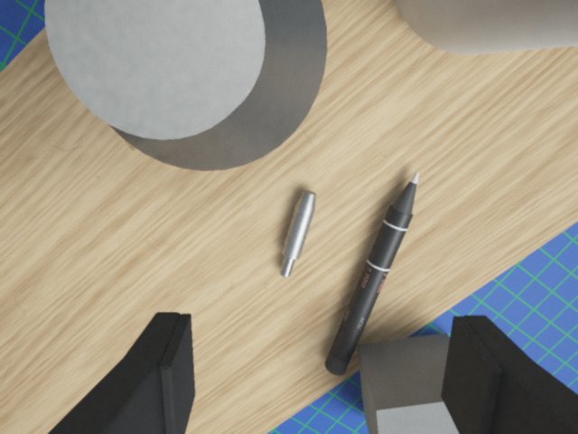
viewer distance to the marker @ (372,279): 20.2 centimetres
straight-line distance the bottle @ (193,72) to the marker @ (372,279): 15.7 centimetres
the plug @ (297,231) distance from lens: 19.6 centimetres
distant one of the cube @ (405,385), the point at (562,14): The cube @ (405,385)
